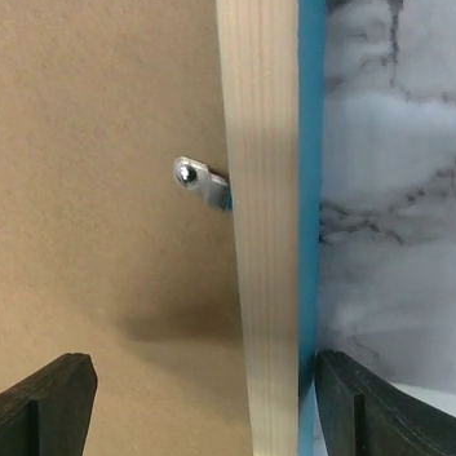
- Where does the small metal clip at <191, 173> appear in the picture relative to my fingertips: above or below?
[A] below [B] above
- B
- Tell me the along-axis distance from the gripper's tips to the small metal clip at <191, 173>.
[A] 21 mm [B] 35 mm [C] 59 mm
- A
